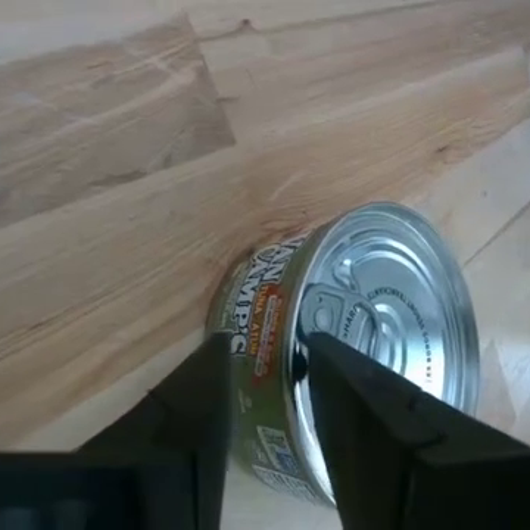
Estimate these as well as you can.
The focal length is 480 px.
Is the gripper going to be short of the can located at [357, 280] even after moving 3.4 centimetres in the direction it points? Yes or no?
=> No.
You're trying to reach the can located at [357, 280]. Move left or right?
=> Right.
